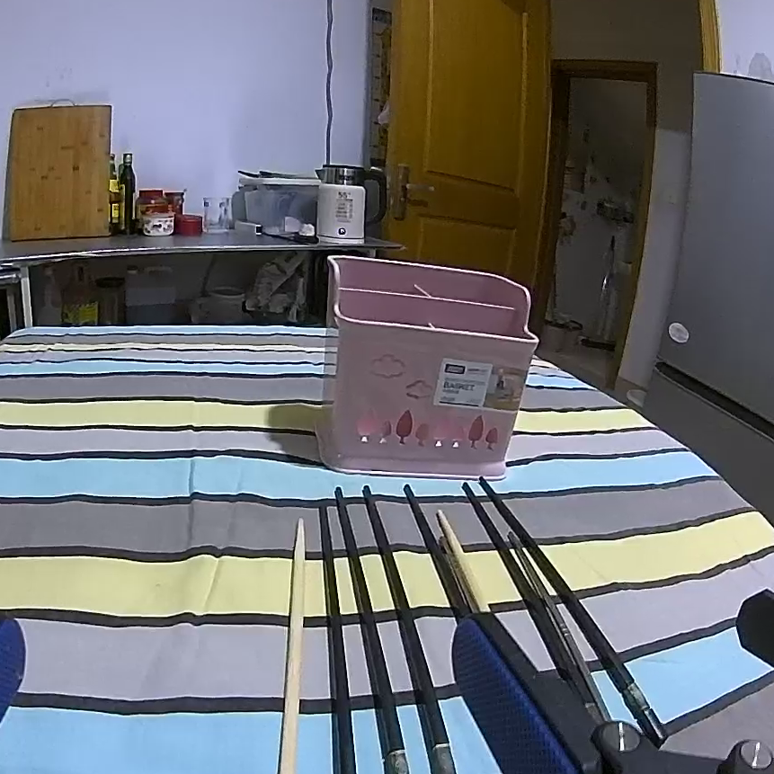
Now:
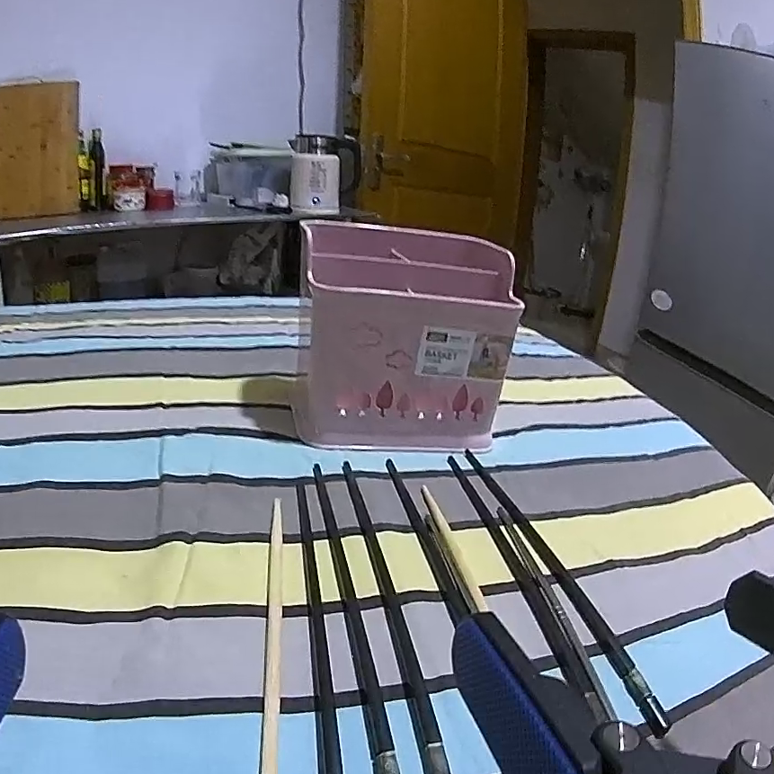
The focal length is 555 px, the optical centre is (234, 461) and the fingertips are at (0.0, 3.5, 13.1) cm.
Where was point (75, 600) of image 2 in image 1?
[109, 606]
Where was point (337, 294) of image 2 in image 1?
[362, 326]
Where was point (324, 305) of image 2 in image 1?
[349, 336]
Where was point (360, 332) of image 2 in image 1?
[384, 363]
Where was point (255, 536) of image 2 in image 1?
[279, 552]
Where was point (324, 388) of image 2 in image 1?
[347, 416]
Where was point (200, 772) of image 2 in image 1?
[222, 764]
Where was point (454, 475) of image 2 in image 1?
[468, 500]
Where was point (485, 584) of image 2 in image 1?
[494, 602]
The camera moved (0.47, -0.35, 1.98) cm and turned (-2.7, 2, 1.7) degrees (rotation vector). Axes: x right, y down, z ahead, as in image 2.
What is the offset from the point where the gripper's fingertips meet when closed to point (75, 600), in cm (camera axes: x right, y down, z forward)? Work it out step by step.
Same point in image 1: (109, 606)
Lens distortion: too large to triangulate
Estimated depth ≈ 24.6 cm
Right of the camera ≈ -7.4 cm
Down from the camera ≈ 6.5 cm
Offset = (right, down, depth) - fingertips = (-7.4, 6.5, 24.6) - (0.0, 3.5, 13.1) = (-7.4, 3.0, 11.5) cm
Between the fingers? no
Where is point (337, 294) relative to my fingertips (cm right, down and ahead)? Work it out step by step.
Same point in image 1: (362, 326)
Lens distortion: small
Corrected for the turn = (362, 326) rotated by (2.7, -2, -1.7) degrees = (339, 296)
Parallax in x = 339 - 337 = 2 px, too small to triangulate
Estimated depth ≈ 31.9 cm
Right of the camera ≈ 6.2 cm
Down from the camera ≈ -10.0 cm
Offset = (right, down, depth) - fingertips = (6.2, -10.0, 31.9) - (0.0, 3.5, 13.1) = (6.2, -13.5, 18.8) cm
Between the fingers? no
